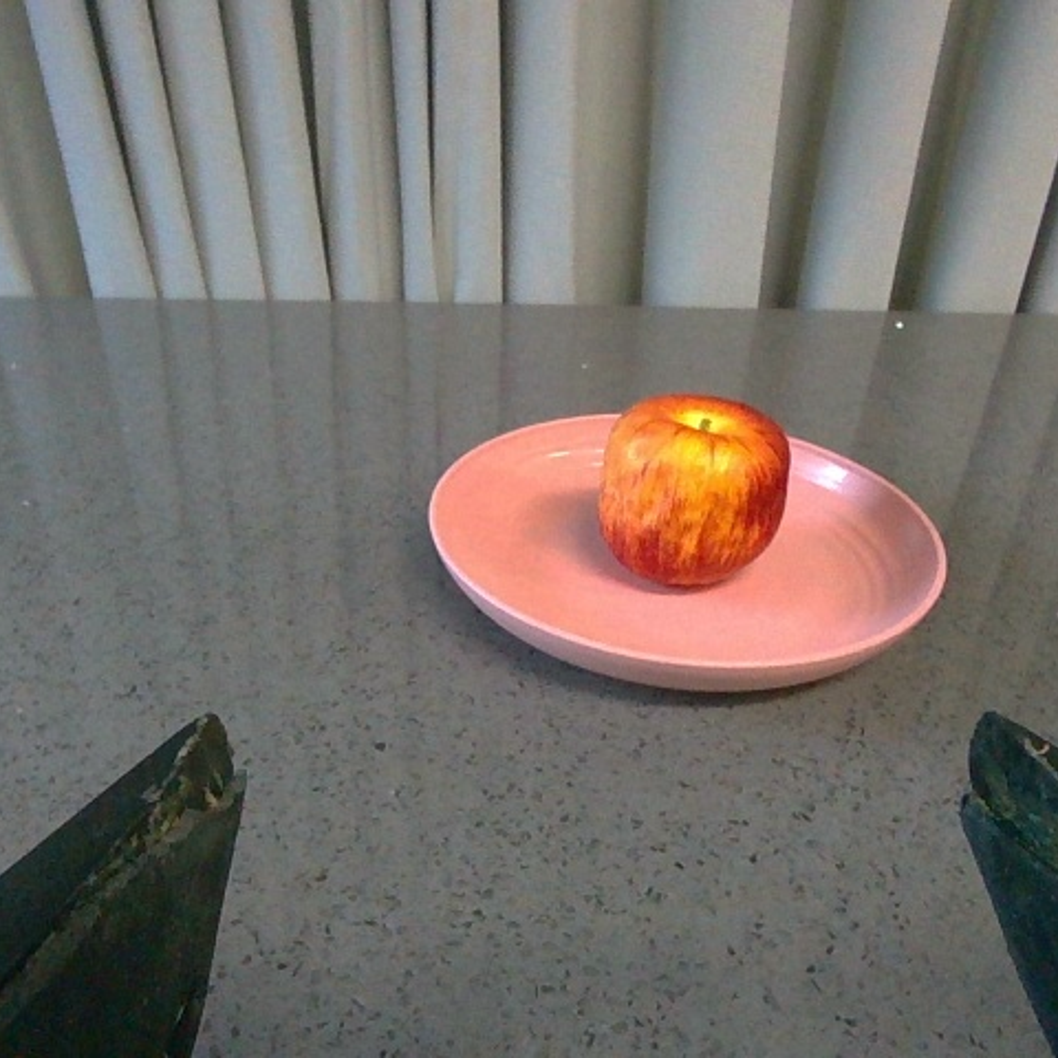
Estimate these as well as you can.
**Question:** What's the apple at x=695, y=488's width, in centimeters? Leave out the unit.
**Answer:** 6.6

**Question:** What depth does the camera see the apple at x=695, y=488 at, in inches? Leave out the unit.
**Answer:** 11.7

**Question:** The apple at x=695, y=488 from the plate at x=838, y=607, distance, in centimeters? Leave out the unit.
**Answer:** 7.8

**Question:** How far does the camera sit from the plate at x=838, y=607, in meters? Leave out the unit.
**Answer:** 0.324

